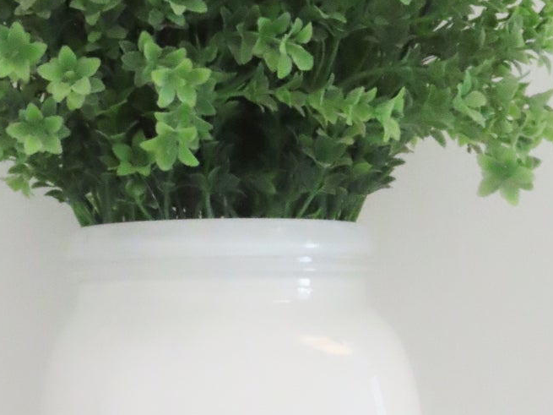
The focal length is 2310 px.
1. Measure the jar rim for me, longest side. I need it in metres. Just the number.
0.097
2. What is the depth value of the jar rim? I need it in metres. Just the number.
0.743
